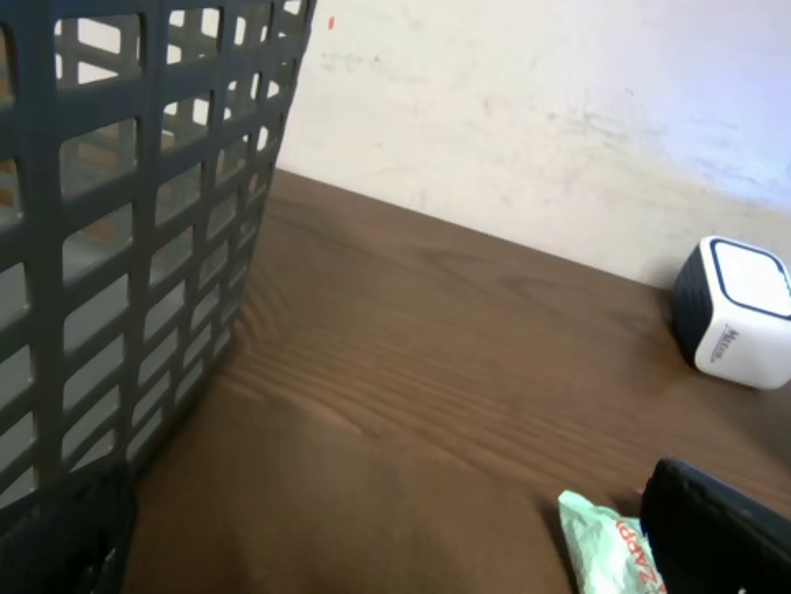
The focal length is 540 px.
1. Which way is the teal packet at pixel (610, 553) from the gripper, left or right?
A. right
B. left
A
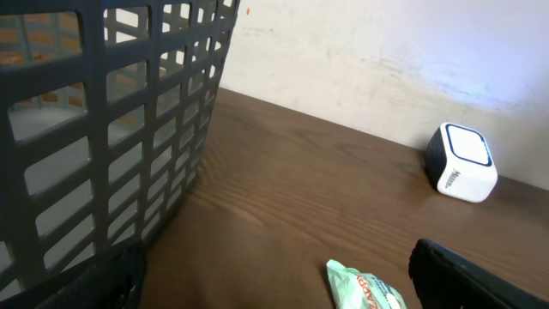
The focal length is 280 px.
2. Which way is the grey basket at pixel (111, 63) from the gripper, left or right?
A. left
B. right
A
